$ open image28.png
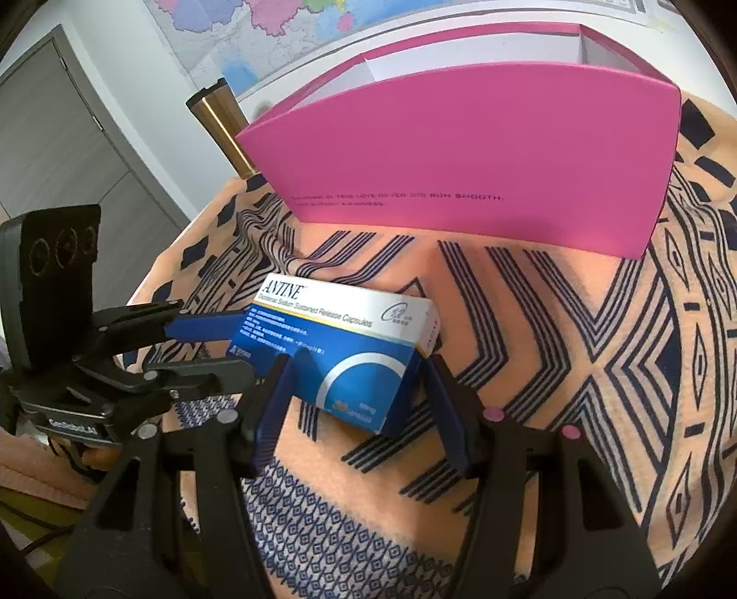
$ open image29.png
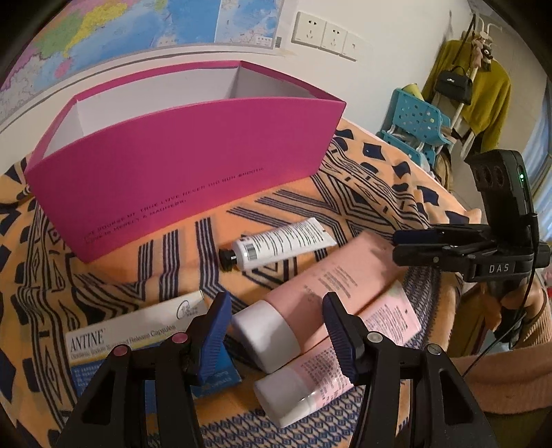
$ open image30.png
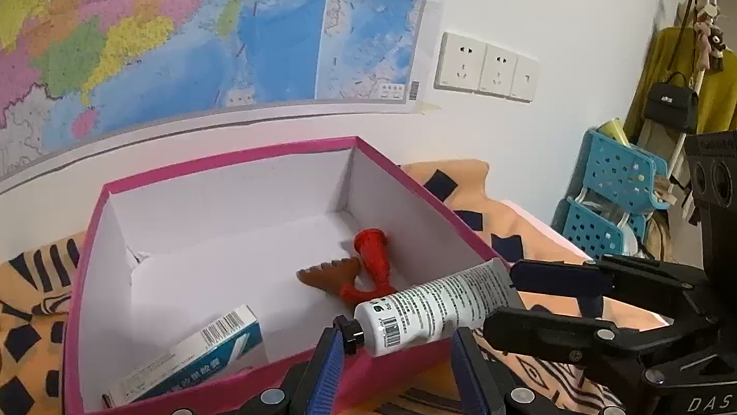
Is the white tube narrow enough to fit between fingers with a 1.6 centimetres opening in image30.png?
No.

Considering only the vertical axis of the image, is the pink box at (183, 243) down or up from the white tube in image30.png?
Up.

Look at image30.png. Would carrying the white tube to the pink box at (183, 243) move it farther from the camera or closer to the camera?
Farther.

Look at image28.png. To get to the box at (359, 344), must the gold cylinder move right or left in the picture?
Right.

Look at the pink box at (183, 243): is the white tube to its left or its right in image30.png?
Right.

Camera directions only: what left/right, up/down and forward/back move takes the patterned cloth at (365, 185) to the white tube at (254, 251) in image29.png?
13.9 centimetres left / 8.6 centimetres down / 12.3 centimetres back.

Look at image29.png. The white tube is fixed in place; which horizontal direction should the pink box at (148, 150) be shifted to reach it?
Right.

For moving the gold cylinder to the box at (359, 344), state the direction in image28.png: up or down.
Down.

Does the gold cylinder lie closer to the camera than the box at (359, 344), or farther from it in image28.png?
Farther.

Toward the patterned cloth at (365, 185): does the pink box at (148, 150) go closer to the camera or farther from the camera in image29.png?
Farther.

